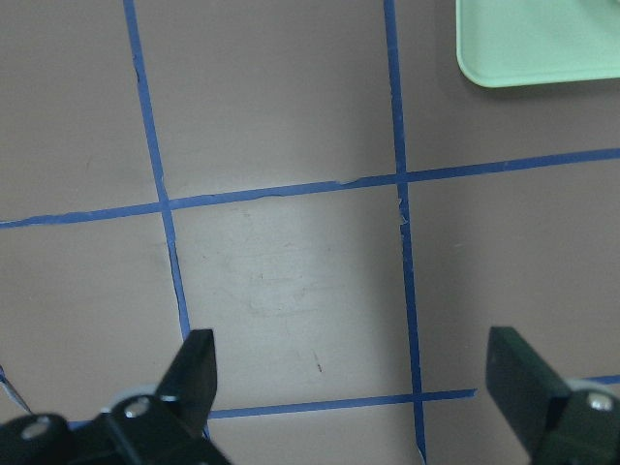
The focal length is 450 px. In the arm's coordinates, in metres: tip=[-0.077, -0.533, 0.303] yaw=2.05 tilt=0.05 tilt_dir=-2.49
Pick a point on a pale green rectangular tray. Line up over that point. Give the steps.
Pale green rectangular tray: pixel (513, 43)
Where the gripper would land: (338, 222)
Offset right in the image ≈ 0.161 m
Offset up in the image ≈ 0.167 m
Image right, in the arm's axes = (cos(yaw), sin(yaw)) = (cos(2.05), sin(2.05)) = (-0.461, 0.887)
Image up, in the arm's axes = (-sin(yaw), cos(yaw)) = (-0.887, -0.461)
Move = offset right × image right + offset up × image up = 0.161 × (-0.461, 0.887) + 0.167 × (-0.887, -0.461) = (-0.222, 0.066) m
New position = tip + move = (-0.077, -0.533) + (-0.222, 0.066) = (-0.299, -0.467) m
Length of the move = √((-0.222)² + 0.066²) = 0.232 m
Already lined up (within 0.02 m)? 0.232 ≥ 0.02, so no
